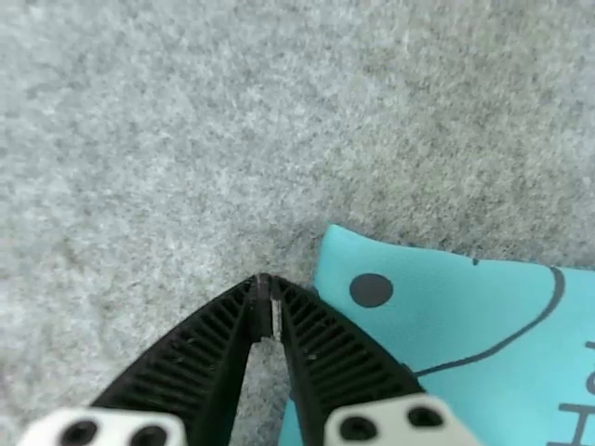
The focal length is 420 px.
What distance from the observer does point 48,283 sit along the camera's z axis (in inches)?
4.58

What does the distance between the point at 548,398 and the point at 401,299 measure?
0.178ft

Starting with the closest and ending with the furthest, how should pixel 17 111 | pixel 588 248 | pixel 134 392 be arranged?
pixel 134 392, pixel 17 111, pixel 588 248

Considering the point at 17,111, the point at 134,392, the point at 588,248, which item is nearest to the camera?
the point at 134,392

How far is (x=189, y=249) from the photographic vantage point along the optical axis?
0.119 metres

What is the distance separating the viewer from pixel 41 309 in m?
0.118

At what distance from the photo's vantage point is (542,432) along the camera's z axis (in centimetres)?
12.7

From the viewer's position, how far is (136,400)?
8.0cm

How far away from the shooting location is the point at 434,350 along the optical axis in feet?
0.403

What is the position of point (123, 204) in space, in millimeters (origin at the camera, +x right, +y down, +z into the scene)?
(-44, -3, 115)

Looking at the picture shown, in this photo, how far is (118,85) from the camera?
108mm

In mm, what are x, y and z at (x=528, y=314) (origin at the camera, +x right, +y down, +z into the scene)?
(70, 28, 122)

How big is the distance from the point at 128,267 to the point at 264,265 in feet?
0.124

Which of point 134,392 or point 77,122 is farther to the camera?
point 77,122

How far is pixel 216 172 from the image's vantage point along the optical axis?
116 mm

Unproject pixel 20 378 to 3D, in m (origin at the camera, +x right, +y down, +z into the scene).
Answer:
(-0.076, 0.046, 0.121)

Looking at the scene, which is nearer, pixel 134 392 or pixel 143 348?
pixel 134 392

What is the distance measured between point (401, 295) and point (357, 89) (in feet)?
0.195

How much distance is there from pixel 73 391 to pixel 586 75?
177 mm

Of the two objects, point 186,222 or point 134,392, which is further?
point 186,222

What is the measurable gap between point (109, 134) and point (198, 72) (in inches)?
1.11

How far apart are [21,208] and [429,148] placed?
113 millimetres

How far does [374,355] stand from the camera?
0.090 metres
